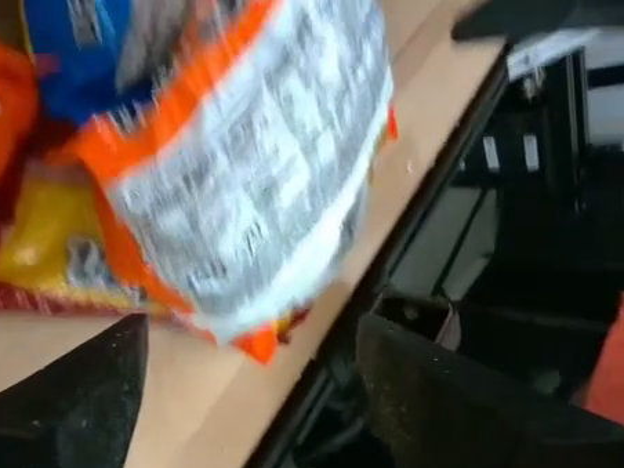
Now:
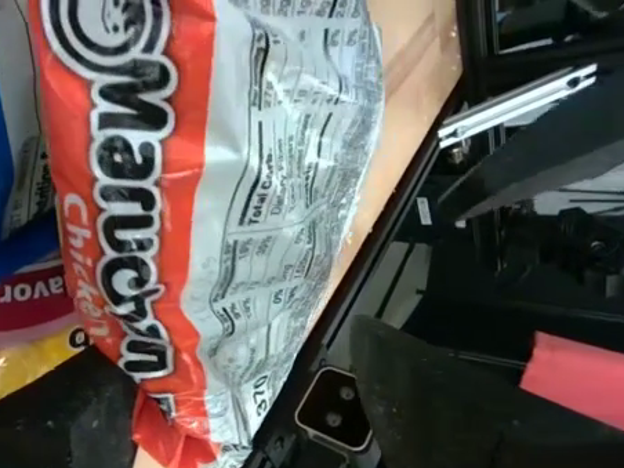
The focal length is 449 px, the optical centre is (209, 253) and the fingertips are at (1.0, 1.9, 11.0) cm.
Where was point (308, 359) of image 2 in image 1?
[371, 283]
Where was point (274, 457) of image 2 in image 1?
[338, 374]
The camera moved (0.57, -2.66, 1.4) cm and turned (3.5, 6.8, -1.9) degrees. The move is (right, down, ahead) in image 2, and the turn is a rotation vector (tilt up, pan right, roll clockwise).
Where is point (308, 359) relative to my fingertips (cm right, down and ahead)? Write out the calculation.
Match in image 1: (371, 283)
Lens distortion: small
Without the rotation = (371, 283) rotated by (-3.5, -6.8, 1.9) degrees = (312, 314)
Parallax in y = 314 − 359 = -45 px
Pixels from centre = 314 − 253 = 61 px
Depth = (focal length × move down − pixels from centre × move ahead) / parallax = (449 × (-2.66) − 61 × 1.4) / (-45) = (-1194.34 − 85.4) / (-45) = -1279.74 / (-45) = 28.4 cm
Right of the camera = (x − centre x) × depth / focal length = (308 − 209) × 28.4 / 449 = 6.3 cm
Down from the camera = (y − centre y) × depth / focal length = (359 − 253) × 28.4 / 449 = 6.7 cm
From the fingertips = (right, down, depth) − fingertips = (6.3, 6.7, 28.4) − (1.0, 1.9, 11.0) = (5.3, 4.8, 17.4) cm
If I closed now, would that point be between the fingertips? no
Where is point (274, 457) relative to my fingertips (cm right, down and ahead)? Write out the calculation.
Match in image 1: (338, 374)
Lens distortion: small
Without the rotation = (338, 374) rotated by (-3.5, -6.8, 1.9) degrees = (279, 404)
Parallax in y = 404 − 457 = -53 px
Pixels from centre = 404 − 253 = 151 px
Depth = (focal length × move down − pixels from centre × move ahead) / parallax = (449 × (-2.66) − 151 × 1.4) / (-53) = (-1194.34 − 211.4) / (-53) = -1405.74 / (-53) = 26.5 cm
Right of the camera = (x − centre x) × depth / focal length = (274 − 209) × 26.5 / 449 = 3.8 cm
Down from the camera = (y − centre y) × depth / focal length = (457 − 253) × 26.5 / 449 = 12.0 cm
From the fingertips = (right, down, depth) − fingertips = (3.8, 12.0, 26.5) − (1.0, 1.9, 11.0) = (2.8, 10.1, 15.5) cm
If I closed now, would that point be between the fingertips? no
